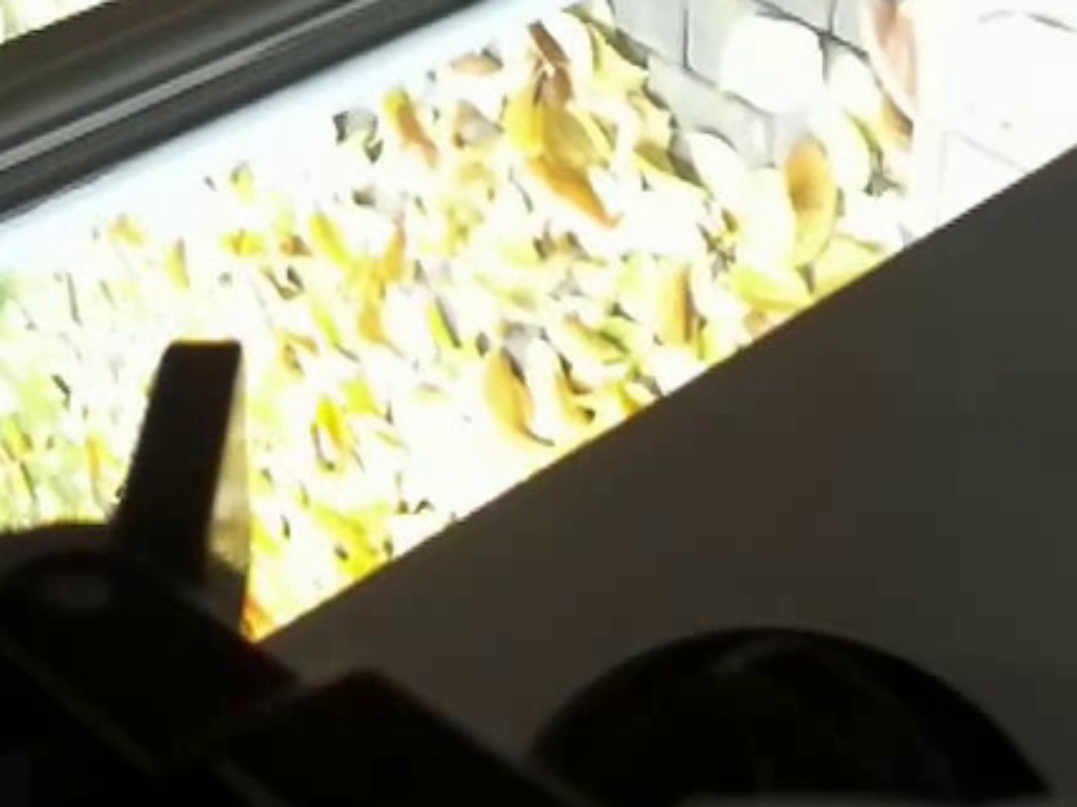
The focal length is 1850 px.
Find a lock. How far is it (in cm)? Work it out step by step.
Pixel: (785, 717)
Edges: (537, 737), (982, 707)
Span in pixels = sqrt((982 - 537)**2 + (737 - 707)**2) = 446 px
Actual span ~ 5.1 cm
Depth = focal length * actual span / span in pixels = 1850 * 5.1 / 446 = 21.2 cm
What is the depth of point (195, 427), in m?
0.14
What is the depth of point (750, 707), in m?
0.21
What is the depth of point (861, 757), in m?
0.20
